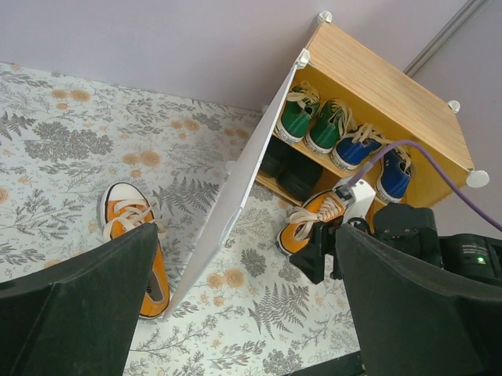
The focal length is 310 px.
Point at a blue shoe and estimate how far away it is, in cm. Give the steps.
Pixel: (394, 178)
Edges: (380, 172), (410, 178)
Size in pixels = sqrt((410 - 380)^2 + (178 - 172)^2) = 31 px
True size ≈ 6.7 cm
Distance = focal length * true size / size in pixels = 310 * 6.7 / 31 = 67.0 cm
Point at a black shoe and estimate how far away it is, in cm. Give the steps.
Pixel: (299, 179)
Edges: (286, 168), (314, 186)
Size in pixels = sqrt((314 - 286)^2 + (186 - 168)^2) = 33 px
True size ≈ 8.1 cm
Distance = focal length * true size / size in pixels = 310 * 8.1 / 33 = 76.1 cm
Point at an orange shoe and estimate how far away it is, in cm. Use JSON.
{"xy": [126, 209], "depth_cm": 51.5}
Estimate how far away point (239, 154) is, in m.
0.801
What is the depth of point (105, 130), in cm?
65.6
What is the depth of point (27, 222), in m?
0.481
